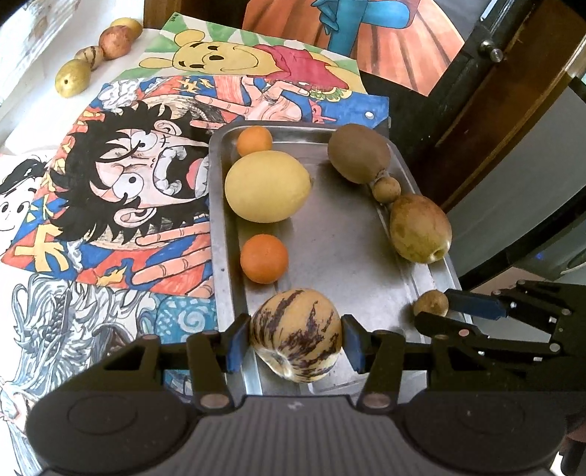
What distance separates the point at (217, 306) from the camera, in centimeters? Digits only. 16.5
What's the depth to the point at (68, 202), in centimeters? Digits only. 18.0
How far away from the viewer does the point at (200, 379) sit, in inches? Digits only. 2.6
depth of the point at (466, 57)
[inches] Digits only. 22.6
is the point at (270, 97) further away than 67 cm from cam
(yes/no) no
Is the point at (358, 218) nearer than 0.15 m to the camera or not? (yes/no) no
